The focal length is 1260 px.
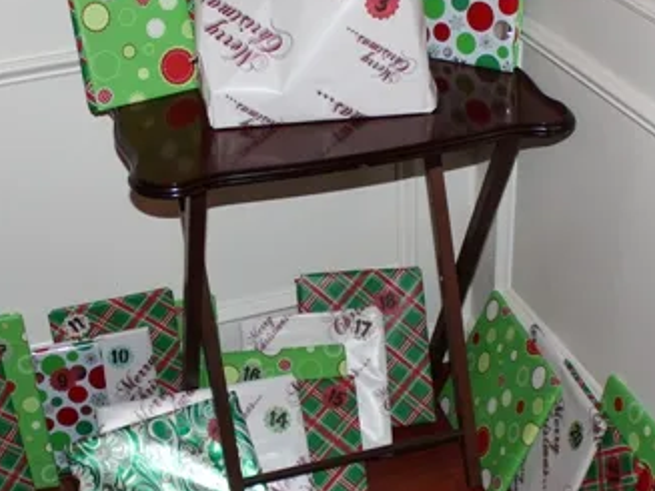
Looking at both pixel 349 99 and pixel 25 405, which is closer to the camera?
pixel 349 99

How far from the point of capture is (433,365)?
2477 millimetres

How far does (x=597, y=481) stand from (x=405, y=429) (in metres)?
0.53

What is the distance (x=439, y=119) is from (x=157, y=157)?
0.44m

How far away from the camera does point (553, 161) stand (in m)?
2.20

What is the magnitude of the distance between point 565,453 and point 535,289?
35cm

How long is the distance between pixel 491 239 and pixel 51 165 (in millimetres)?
849

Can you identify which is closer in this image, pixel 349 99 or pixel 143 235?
pixel 349 99

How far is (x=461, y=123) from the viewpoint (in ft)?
6.36

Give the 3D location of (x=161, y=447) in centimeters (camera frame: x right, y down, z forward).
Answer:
(-30, 36, 226)

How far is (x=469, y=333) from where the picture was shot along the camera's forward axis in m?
2.53

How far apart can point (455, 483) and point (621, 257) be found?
59 centimetres

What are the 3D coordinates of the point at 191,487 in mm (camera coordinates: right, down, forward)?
(-246, 438, 2267)

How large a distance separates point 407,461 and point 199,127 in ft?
2.73

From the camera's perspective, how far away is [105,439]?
2.25m

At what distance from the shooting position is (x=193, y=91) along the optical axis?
2122mm

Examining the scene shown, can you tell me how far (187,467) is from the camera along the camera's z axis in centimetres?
227

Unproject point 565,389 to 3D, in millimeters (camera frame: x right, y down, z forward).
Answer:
(415, 251, 2181)

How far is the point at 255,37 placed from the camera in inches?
74.3

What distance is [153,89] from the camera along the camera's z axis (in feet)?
6.90

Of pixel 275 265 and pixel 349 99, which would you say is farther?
pixel 275 265
